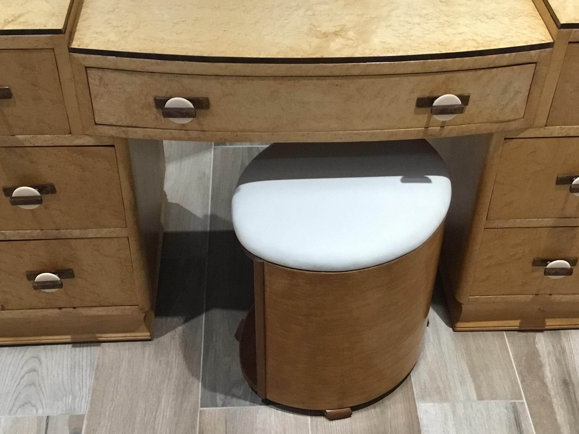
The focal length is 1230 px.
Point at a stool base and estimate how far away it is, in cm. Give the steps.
Position in the image: (336, 330)
Edge pixels: (243, 371), (433, 285)
Apparent span = √((433 - 243)² + (371 - 285)²) = 209 px
True span ≈ 38.8 cm
Depth = focal length × true span / apparent span = 1230 × 38.8 / 209 = 228.3 cm
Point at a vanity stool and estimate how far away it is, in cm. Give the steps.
Position in the image: (339, 268)
Edge pixels: (311, 408), (364, 142)
Apparent span = √((364 - 311)² + (408 - 142)²) = 271 px
True span ≈ 49.4 cm
Depth = focal length × true span / apparent span = 1230 × 49.4 / 271 = 224.2 cm
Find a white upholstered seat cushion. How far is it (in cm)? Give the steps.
Position in the image: (341, 202)
Edge pixels: (233, 215), (449, 191)
Apparent span = √((449 - 233)² + (215 - 191)²) = 217 px
True span ≈ 39.1 cm
Depth = focal length × true span / apparent span = 1230 × 39.1 / 217 = 221.6 cm
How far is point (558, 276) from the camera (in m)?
2.483
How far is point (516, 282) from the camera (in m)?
2.495
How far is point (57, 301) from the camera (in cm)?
246.0
